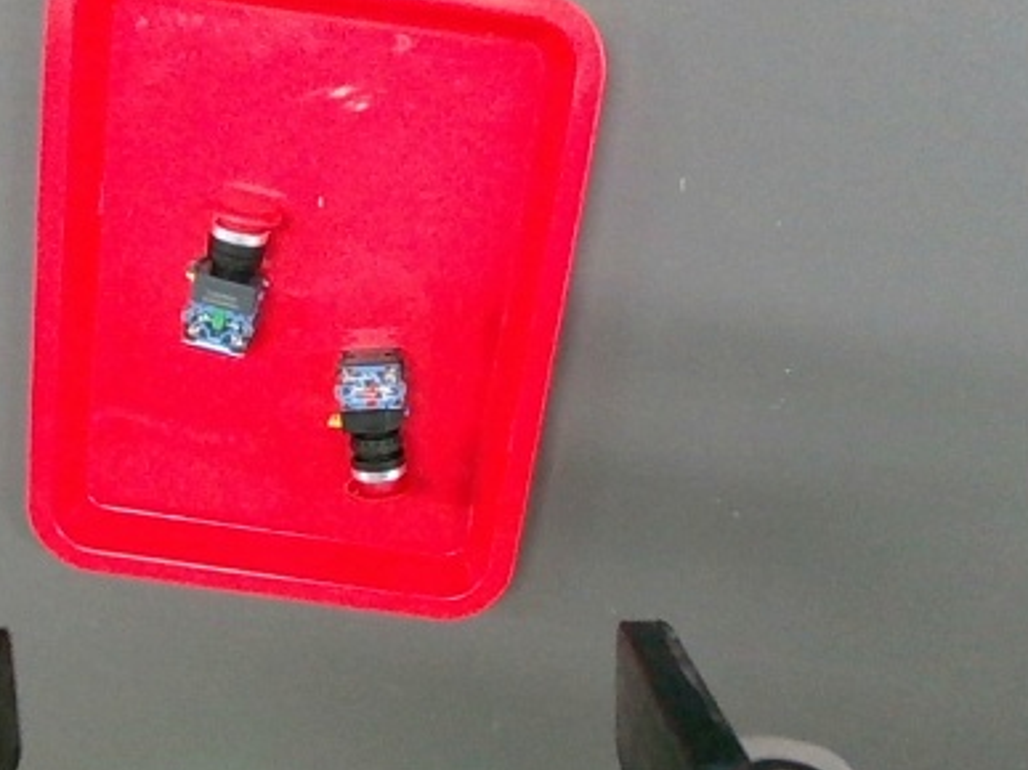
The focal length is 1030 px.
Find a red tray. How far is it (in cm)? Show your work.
Position in the image: (410, 112)
Endpoints: (38, 242), (562, 314)
Size in the image = √((562 − 38)² + (314 − 242)²) = 529 px
Actual size ≈ 26.6 cm
Depth = focal length × actual size ÷ size in the image = 1030 × 26.6 ÷ 529 = 51.8 cm
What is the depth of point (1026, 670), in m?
0.580
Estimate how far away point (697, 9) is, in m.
0.493
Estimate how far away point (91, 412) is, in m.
0.563
